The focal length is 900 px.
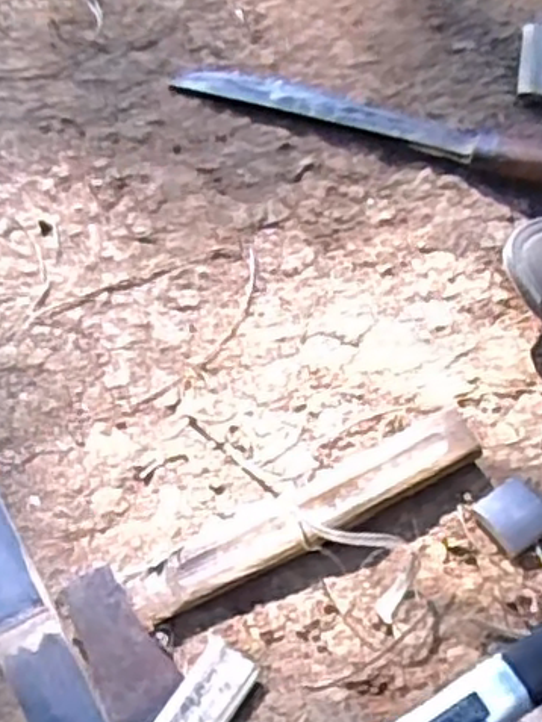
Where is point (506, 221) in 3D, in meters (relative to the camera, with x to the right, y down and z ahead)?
(0.181, -0.107, 0.693)

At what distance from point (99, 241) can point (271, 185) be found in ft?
0.469

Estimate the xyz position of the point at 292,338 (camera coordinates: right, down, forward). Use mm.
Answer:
(15, -16, 631)

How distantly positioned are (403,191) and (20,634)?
46.0 centimetres

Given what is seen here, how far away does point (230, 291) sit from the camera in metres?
0.656

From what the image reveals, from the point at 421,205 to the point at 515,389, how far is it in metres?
0.173

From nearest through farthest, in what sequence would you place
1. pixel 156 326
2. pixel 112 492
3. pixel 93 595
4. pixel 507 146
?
pixel 93 595 < pixel 112 492 < pixel 156 326 < pixel 507 146

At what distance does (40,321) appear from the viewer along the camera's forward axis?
0.630 m

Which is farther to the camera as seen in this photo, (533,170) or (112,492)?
(533,170)

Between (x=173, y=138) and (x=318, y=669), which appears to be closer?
(x=318, y=669)

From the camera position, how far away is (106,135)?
0.738 m

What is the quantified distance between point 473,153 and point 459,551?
0.321m

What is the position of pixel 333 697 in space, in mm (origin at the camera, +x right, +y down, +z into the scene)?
(35, 187, 496)

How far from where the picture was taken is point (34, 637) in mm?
389

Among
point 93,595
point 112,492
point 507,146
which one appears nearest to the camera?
point 93,595

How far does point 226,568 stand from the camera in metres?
0.520

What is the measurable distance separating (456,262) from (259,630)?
1.026 ft

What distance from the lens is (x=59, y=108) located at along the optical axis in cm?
75.6

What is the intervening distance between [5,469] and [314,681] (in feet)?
0.768

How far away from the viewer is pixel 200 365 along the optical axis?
2.021 ft

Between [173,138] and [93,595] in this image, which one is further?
[173,138]

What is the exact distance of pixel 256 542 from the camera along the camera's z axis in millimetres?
528

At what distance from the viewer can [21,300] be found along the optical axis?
640 mm
